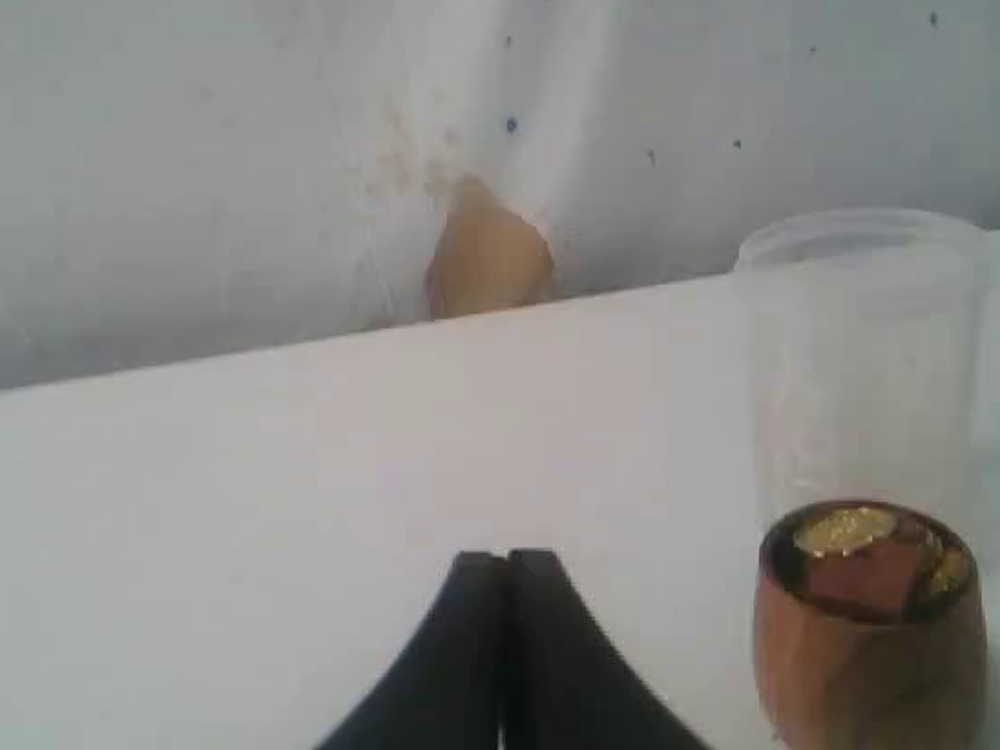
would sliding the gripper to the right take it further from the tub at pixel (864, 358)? No.
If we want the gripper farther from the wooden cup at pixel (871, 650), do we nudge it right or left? left
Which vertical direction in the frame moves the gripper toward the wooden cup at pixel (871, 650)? down
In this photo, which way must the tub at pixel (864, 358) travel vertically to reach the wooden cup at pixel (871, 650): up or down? down
